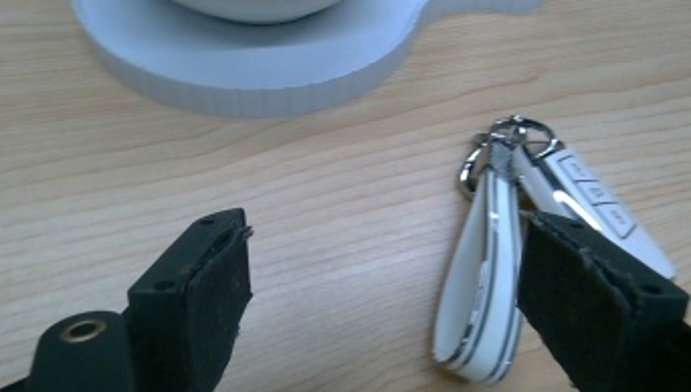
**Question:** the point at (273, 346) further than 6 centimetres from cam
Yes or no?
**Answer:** yes

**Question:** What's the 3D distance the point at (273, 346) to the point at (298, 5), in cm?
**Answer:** about 13.1 centimetres

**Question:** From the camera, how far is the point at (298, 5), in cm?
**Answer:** about 17.8 centimetres

